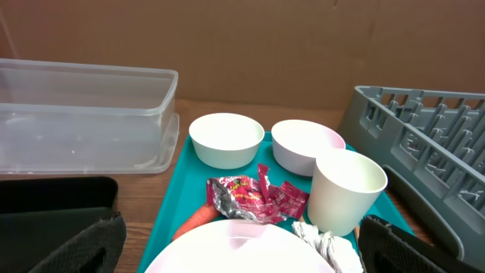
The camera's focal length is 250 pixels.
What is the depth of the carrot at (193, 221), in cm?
27.0
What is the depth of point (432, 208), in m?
0.30
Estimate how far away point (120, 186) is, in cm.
33.5
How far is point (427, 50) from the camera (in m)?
0.57
